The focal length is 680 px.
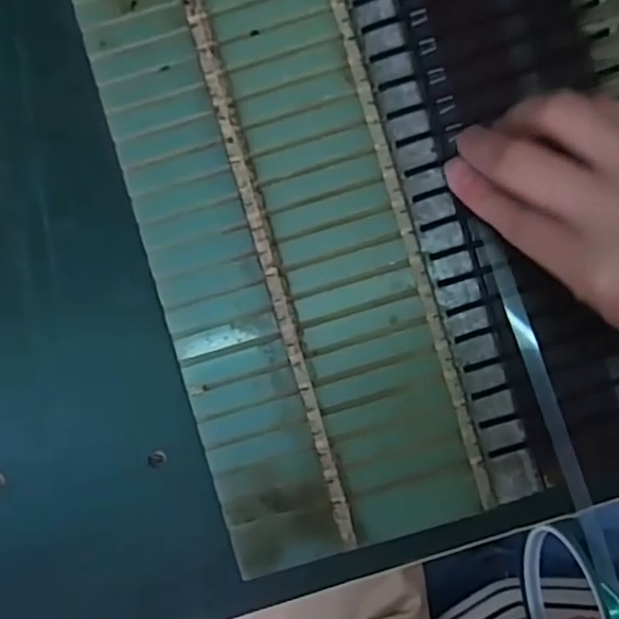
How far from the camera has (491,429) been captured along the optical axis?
0.874ft

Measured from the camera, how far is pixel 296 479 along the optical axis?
0.275 m

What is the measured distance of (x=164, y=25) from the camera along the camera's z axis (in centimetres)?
29.7

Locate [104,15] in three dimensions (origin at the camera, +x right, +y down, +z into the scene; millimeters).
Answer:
(-83, -121, 300)

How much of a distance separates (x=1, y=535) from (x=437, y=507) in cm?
18.5

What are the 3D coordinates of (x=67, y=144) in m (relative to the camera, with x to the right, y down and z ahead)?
(-0.100, -0.068, 0.302)

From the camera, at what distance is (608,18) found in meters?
0.270

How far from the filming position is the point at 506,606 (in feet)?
1.205

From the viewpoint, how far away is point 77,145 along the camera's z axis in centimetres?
30.0

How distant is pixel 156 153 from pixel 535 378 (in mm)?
181

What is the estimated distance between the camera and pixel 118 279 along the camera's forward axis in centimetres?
29.4

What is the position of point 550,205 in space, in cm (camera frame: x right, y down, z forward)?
(8.4, -3.6, 22.9)

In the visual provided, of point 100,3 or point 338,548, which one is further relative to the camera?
point 100,3

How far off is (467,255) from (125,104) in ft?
0.510

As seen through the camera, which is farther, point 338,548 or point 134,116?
point 134,116

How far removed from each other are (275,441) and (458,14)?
19.1 cm

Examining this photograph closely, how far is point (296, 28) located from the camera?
0.936ft

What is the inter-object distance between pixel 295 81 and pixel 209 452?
0.156 metres

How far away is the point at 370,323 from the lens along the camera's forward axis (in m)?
0.273

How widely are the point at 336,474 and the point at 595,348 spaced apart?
11.7cm
